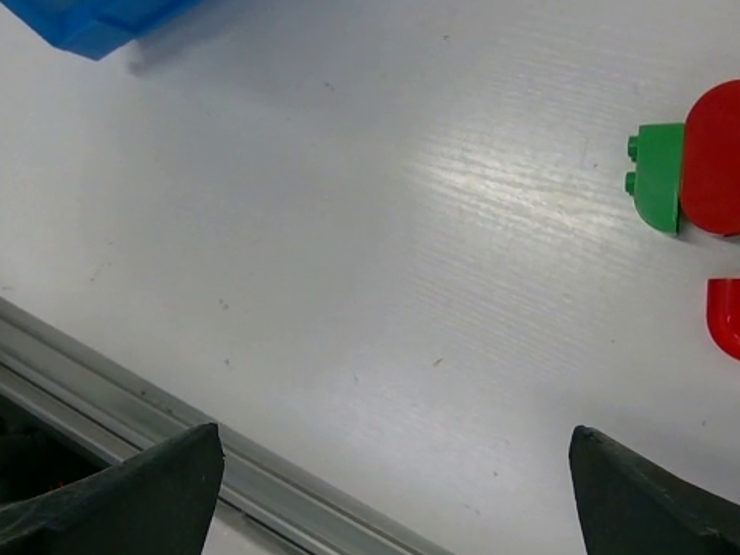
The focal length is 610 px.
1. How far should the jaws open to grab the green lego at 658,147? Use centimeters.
My estimate is 2.3 centimeters.
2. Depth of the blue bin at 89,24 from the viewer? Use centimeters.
It's 37.1 centimeters away.
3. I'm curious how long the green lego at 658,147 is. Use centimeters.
close to 4.3 centimeters
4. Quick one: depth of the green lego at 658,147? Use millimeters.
It's about 267 millimeters away.
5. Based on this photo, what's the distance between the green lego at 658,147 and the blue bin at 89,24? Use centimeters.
Approximately 34.3 centimeters.
